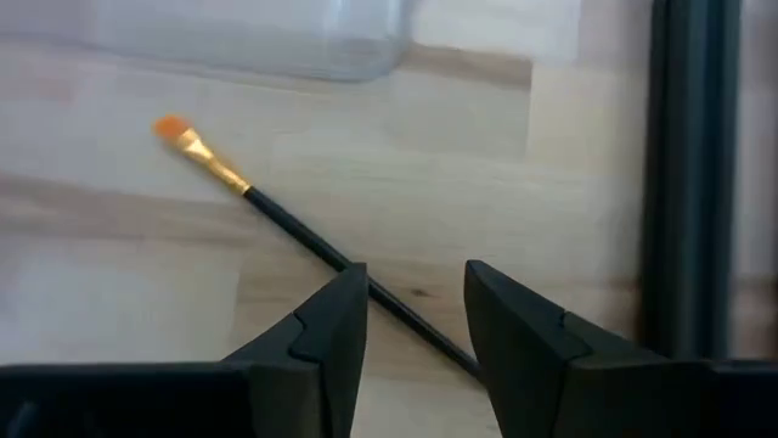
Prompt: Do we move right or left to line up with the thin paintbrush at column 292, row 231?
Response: Left.

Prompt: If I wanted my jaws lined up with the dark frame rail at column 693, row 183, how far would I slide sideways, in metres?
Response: 0.101 metres right.

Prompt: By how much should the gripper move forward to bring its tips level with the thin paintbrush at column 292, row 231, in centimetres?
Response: 4.7 centimetres.

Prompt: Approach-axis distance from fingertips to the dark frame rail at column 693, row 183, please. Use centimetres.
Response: 4.3 centimetres.

